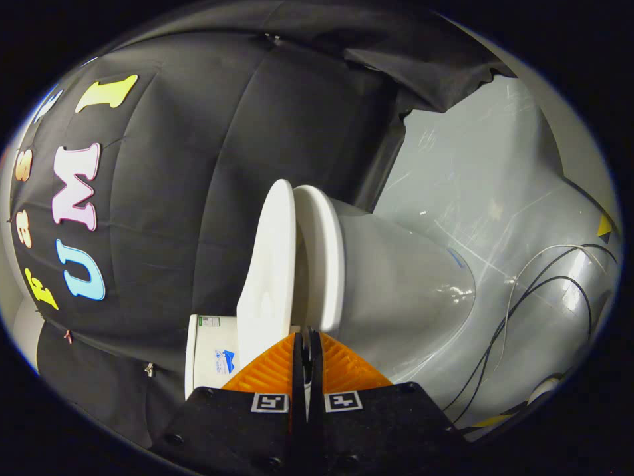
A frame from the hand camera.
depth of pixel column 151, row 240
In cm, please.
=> roughly 59.1 cm
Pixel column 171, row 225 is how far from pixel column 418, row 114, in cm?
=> roughly 96.8 cm
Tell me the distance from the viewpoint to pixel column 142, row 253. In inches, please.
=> roughly 23.3 in
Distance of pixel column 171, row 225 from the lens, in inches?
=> roughly 23.5 in
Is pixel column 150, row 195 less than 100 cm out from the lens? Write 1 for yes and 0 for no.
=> 1
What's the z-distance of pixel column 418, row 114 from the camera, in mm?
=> roughly 611 mm
